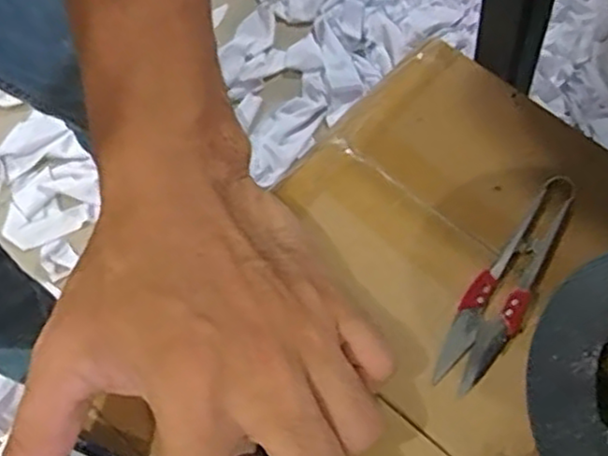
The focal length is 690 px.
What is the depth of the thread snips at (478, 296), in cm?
29.0
